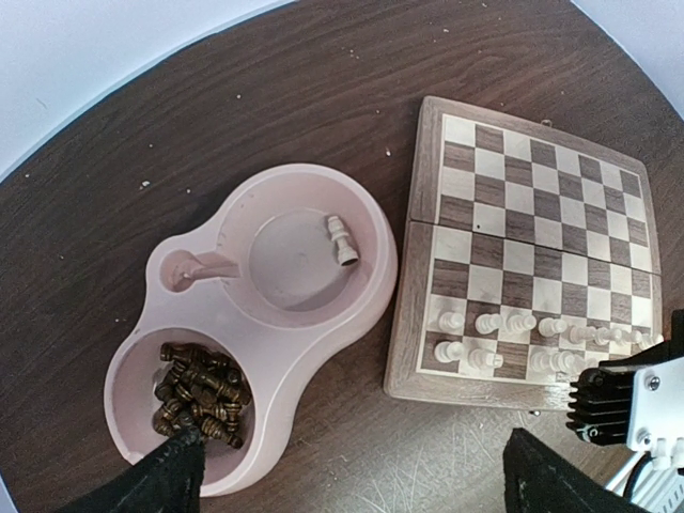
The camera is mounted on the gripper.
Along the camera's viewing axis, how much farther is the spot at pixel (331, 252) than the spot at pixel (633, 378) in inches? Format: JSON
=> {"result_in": 7.3}
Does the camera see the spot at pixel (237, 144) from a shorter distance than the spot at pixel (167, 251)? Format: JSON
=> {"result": false}
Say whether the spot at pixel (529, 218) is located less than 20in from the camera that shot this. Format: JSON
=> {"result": true}
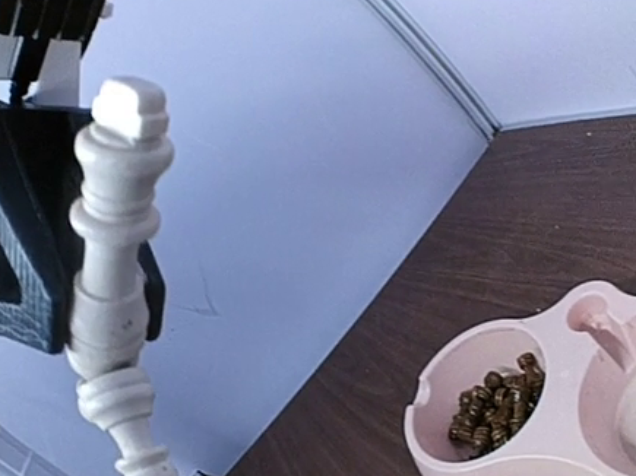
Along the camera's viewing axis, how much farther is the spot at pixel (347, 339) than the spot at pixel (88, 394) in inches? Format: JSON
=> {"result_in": 22.4}
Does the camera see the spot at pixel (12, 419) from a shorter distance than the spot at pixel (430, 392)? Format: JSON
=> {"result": false}
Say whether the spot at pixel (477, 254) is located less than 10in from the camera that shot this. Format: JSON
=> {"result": false}
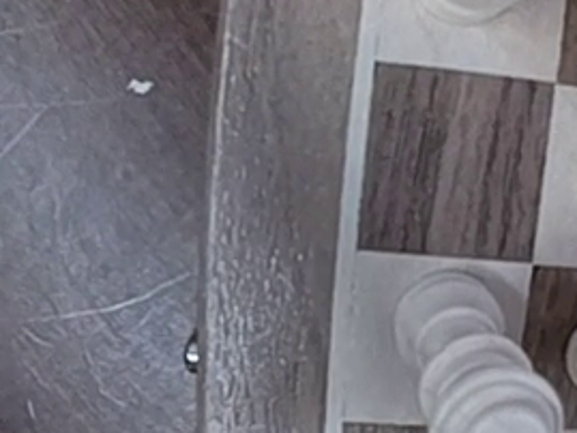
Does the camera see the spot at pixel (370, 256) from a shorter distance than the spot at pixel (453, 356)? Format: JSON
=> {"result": false}
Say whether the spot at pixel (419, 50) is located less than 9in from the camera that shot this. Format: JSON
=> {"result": true}
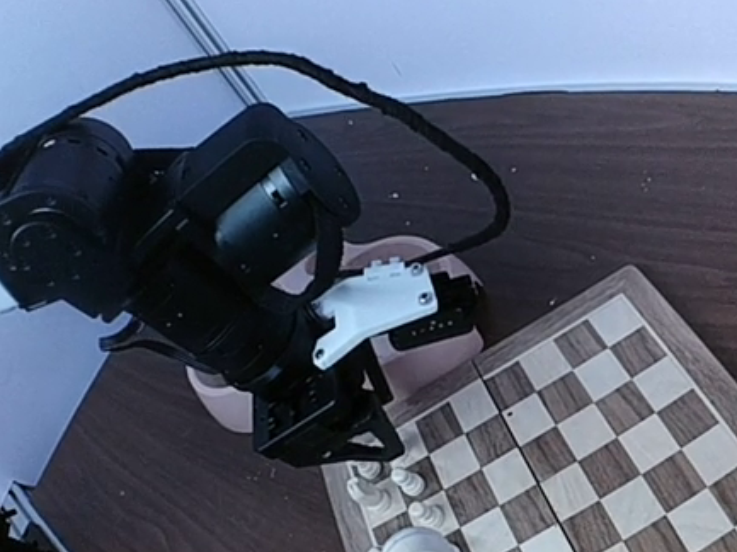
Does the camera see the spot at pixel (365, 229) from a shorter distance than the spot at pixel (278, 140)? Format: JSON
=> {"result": false}
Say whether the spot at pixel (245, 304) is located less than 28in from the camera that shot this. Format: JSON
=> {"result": true}
